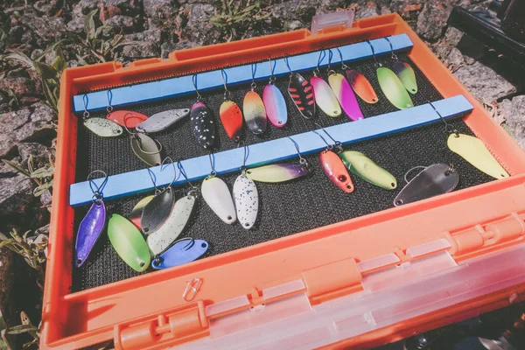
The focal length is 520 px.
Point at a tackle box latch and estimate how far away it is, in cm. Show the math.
Location: (332, 280)
Edges: (306, 289), (360, 272)
Size in pixels = sqrt((360 - 306)**2 + (289 - 272)**2) = 57 px
True size ~ 2.3 cm
Distance from the camera = focal length * true size / size in pixels = 520 * 2.3 / 57 = 21.0 cm
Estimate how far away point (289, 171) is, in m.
0.256
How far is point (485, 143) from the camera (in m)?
0.268
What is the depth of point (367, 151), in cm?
26.9
